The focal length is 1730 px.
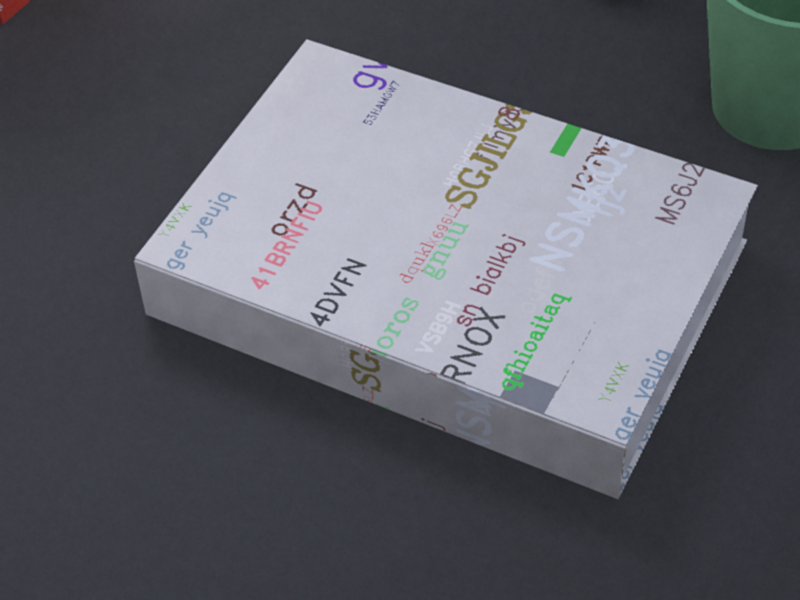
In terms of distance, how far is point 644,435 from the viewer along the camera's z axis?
67.1 centimetres

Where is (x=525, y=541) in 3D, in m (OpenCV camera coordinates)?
(0.047, 0.090, 0.643)

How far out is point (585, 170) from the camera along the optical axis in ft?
2.350

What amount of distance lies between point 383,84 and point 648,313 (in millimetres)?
167

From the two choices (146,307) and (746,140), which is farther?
(746,140)

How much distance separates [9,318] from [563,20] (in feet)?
0.983

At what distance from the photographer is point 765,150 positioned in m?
0.769

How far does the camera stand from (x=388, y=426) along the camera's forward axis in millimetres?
678

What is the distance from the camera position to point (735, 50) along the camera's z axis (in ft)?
2.391

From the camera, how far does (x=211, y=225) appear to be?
70.2 cm

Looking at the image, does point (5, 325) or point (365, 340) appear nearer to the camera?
point (365, 340)

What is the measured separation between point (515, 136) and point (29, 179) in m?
0.218

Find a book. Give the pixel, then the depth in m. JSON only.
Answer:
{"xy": [452, 261], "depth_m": 0.686}

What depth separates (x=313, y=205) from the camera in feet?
2.323

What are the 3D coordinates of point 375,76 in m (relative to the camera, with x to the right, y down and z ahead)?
(-0.011, -0.098, 0.756)

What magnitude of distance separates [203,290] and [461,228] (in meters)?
0.106

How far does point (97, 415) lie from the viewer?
27.00 inches

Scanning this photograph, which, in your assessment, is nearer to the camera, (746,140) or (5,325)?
(5,325)
